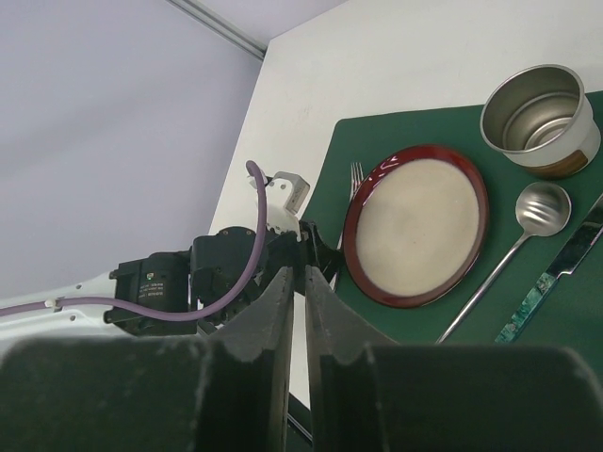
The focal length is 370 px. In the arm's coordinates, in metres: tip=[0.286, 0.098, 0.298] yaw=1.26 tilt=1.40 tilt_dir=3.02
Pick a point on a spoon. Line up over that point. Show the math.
Spoon: pixel (543, 207)
Where the gripper would land: (544, 339)
Offset right in the image ≈ 0.033 m
Offset up in the image ≈ 0.109 m
Image right, in the arm's axes = (cos(yaw), sin(yaw)) = (cos(1.26), sin(1.26)) = (0.306, 0.952)
Image up, in the arm's axes = (-sin(yaw), cos(yaw)) = (-0.952, 0.306)
Move = offset right × image right + offset up × image up = 0.033 × (0.306, 0.952) + 0.109 × (-0.952, 0.306) = (-0.094, 0.065) m
Target = tip + move = (0.286, 0.098) + (-0.094, 0.065) = (0.192, 0.163) m
Length of the move = √((-0.094)² + 0.065²) = 0.114 m
Lined up to begin with (within 0.02 m)? 0.114 ≥ 0.02, so no
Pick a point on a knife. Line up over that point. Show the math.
Knife: pixel (587, 234)
Where the gripper would land: (544, 339)
Offset right in the image ≈ 0.055 m
Offset up in the image ≈ 0.082 m
Image right, in the arm's axes = (cos(yaw), sin(yaw)) = (cos(1.26), sin(1.26)) = (0.306, 0.952)
Image up, in the arm's axes = (-sin(yaw), cos(yaw)) = (-0.952, 0.306)
Move = offset right × image right + offset up × image up = 0.055 × (0.306, 0.952) + 0.082 × (-0.952, 0.306) = (-0.061, 0.077) m
Target = tip + move = (0.286, 0.098) + (-0.061, 0.077) = (0.225, 0.175) m
Length of the move = √((-0.061)² + 0.077²) = 0.098 m
Lined up to begin with (within 0.02 m)? 0.098 ≥ 0.02, so no
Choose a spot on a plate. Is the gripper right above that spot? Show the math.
Plate: pixel (415, 225)
Where the gripper would land: (544, 339)
Offset right in the image ≈ -0.102 m
Offset up in the image ≈ 0.144 m
Image right, in the arm's axes = (cos(yaw), sin(yaw)) = (cos(1.26), sin(1.26)) = (0.306, 0.952)
Image up, in the arm's axes = (-sin(yaw), cos(yaw)) = (-0.952, 0.306)
Move = offset right × image right + offset up × image up = -0.102 × (0.306, 0.952) + 0.144 × (-0.952, 0.306) = (-0.168, -0.053) m
Target = tip + move = (0.286, 0.098) + (-0.168, -0.053) = (0.118, 0.045) m
Length of the move = √((-0.168)² + (-0.053)²) = 0.176 m
Lined up (within 0.02 m)? 0.176 ≥ 0.02, so no
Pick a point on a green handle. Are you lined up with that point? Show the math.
Green handle: pixel (513, 329)
Where the gripper would land: (544, 339)
Offset right in the image ≈ -0.022 m
Offset up in the image ≈ 0.012 m
Image right, in the arm's axes = (cos(yaw), sin(yaw)) = (cos(1.26), sin(1.26)) = (0.306, 0.952)
Image up, in the arm's axes = (-sin(yaw), cos(yaw)) = (-0.952, 0.306)
Move = offset right × image right + offset up × image up = -0.022 × (0.306, 0.952) + 0.012 × (-0.952, 0.306) = (-0.018, -0.017) m
Target = tip + move = (0.286, 0.098) + (-0.018, -0.017) = (0.268, 0.081) m
Length of the move = √((-0.018)² + (-0.017)²) = 0.025 m
Lined up (within 0.02 m)? 0.025 ≥ 0.02, so no
